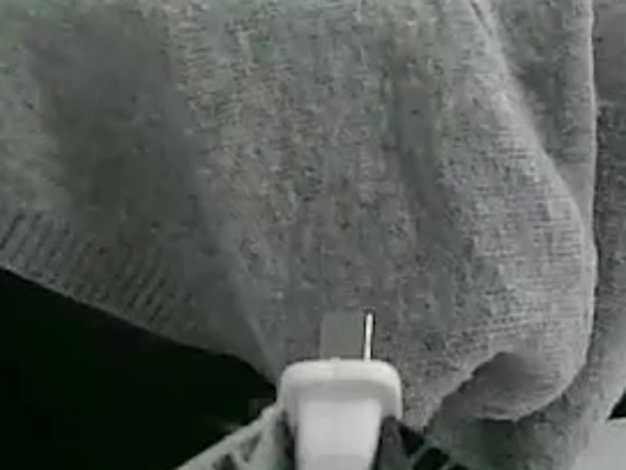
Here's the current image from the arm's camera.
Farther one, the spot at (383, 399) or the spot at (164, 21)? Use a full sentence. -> As for the spot at (383, 399) and the spot at (164, 21), the farther away is the spot at (164, 21).
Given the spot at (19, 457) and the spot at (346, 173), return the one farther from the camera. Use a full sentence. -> Between the spot at (19, 457) and the spot at (346, 173), the object deeper in the scene is the spot at (19, 457).
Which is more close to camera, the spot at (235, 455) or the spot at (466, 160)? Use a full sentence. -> In the depth comparison of the spot at (235, 455) and the spot at (466, 160), the closer one is the spot at (235, 455).
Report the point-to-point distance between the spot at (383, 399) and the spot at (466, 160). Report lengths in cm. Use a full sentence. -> The 3D distance between the spot at (383, 399) and the spot at (466, 160) comes to 26.8 cm.
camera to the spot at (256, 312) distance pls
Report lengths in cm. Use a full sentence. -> The spot at (256, 312) is at a depth of 42.0 cm.
